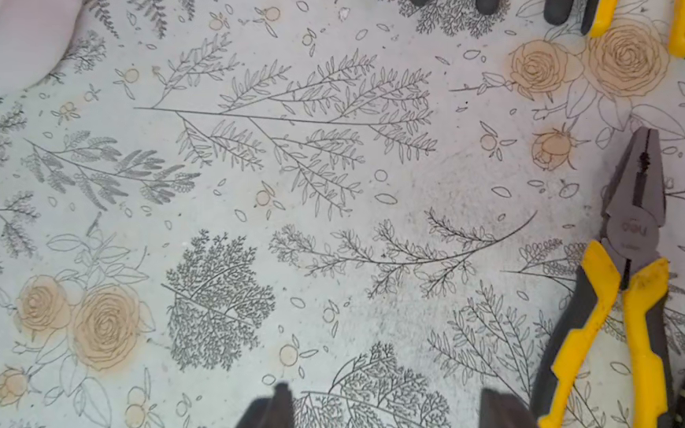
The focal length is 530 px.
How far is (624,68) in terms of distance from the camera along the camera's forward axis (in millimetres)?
242

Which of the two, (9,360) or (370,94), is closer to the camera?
(370,94)

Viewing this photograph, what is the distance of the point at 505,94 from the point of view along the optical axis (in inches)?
10.05

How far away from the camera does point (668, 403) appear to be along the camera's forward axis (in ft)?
0.698

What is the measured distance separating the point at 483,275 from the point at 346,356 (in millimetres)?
73

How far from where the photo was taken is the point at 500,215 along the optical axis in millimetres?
250

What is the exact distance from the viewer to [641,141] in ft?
0.735

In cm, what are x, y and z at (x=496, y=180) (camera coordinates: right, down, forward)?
(7.5, -1.6, 25.2)

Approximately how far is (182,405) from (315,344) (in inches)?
2.78

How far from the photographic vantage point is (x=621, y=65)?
9.55 inches

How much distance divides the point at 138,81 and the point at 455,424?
0.778ft

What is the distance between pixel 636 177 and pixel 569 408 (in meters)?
0.097

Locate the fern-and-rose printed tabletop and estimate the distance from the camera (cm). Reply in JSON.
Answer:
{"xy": [126, 239], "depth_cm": 29.6}

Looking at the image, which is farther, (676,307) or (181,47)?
(181,47)

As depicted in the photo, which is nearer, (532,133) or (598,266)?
(598,266)

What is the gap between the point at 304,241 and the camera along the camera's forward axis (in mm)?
272

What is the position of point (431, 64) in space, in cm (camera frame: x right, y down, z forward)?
(4.7, -7.3, 26.6)

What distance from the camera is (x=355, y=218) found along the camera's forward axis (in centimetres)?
26.7
